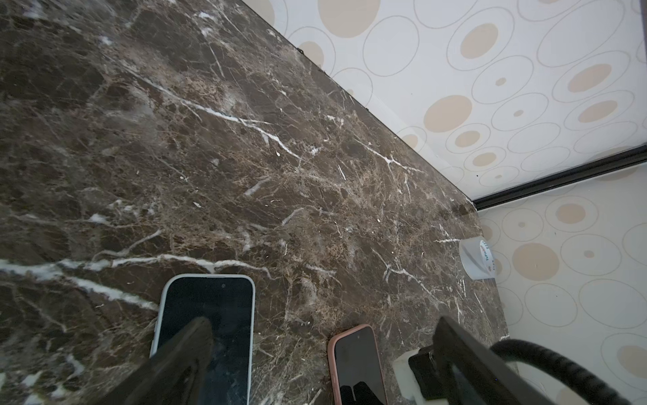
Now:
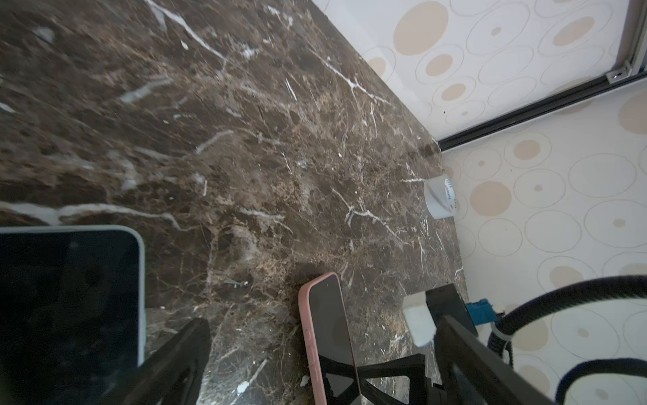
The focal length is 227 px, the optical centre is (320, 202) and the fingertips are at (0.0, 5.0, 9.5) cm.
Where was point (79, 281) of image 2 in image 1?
[224, 309]
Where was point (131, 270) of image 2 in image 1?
[248, 305]
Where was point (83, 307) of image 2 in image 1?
[227, 326]
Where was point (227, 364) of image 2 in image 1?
[295, 386]
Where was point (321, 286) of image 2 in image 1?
[351, 338]
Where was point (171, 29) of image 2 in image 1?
[271, 145]
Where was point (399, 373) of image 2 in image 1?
out of view
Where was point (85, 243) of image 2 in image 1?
[228, 285]
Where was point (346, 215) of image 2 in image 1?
[384, 272]
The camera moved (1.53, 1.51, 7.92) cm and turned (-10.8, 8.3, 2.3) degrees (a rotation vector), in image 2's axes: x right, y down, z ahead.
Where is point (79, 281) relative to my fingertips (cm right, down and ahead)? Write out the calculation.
In image 1: (224, 309)
Lens distortion: small
Corrected for the turn = (224, 309) rotated by (10.8, -8.3, -2.3) degrees = (195, 270)
Shift in x = 195 - 79 = 116 px
Pixels from centre = 195 - 320 = -125 px
Depth = (focal length · move right - pixels from centre · move ahead) / shift = (227 · 1.53 - (-125) · 7.92) / 116 = (347.31 - (-990)) / 116 = 1337.31 / 116 = 11.5 cm
Right of the camera ≈ -12.3 cm
Down from the camera ≈ 3.8 cm
From the fingertips = (right, down, depth) - fingertips = (-12.3, 3.8, 11.5) - (0.0, 5.0, 9.5) = (-12.3, -1.2, 2.0) cm
Between the fingers? no
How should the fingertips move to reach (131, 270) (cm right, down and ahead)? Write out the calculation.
In image 1: (248, 305)
Lens distortion: small
Corrected for the turn = (248, 305) rotated by (10.8, -8.3, -2.3) degrees = (219, 264)
Shift in x = 219 - 131 = 88 px
Pixels from centre = 219 - 320 = -101 px
Depth = (focal length · move right - pixels from centre · move ahead) / shift = (227 · 1.53 - (-101) · 7.92) / 88 = (347.31 - (-799.92)) / 88 = 1147.23 / 88 = 13.0 cm
Right of the camera ≈ -10.9 cm
Down from the camera ≈ 3.7 cm
From the fingertips = (right, down, depth) - fingertips = (-10.9, 3.7, 13.0) - (0.0, 5.0, 9.5) = (-10.9, -1.3, 3.5) cm
Between the fingers? no
